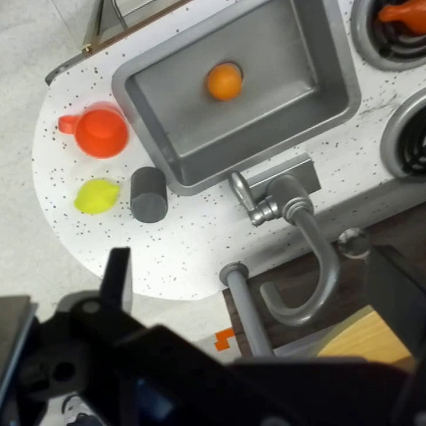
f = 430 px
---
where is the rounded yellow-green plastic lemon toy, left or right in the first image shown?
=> left
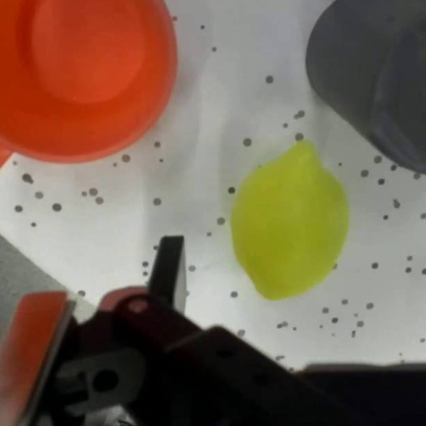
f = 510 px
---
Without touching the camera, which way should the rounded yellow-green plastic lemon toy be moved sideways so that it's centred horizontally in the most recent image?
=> left
